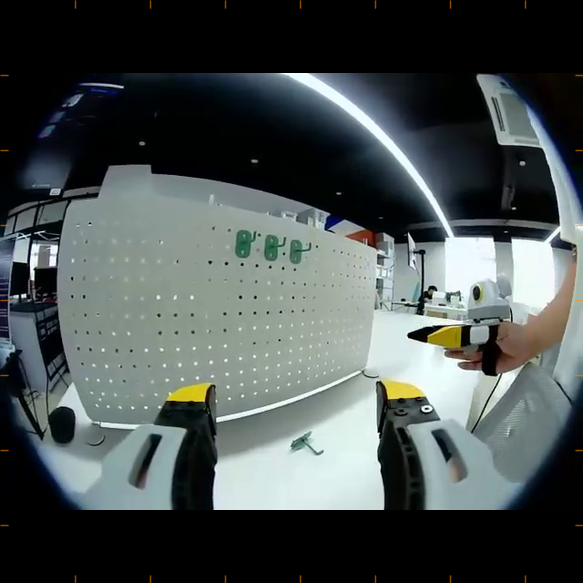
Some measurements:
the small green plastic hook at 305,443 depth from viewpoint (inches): 9.6
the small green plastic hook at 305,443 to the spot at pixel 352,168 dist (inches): 124.4
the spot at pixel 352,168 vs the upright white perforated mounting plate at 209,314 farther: spot at pixel 352,168
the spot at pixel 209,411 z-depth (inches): 3.1
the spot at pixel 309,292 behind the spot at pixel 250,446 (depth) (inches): 5.7
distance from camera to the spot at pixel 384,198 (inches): 123.8
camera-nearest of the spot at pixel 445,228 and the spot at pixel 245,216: spot at pixel 245,216
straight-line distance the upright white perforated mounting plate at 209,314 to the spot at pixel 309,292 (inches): 7.6
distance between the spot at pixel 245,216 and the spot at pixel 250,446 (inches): 14.6
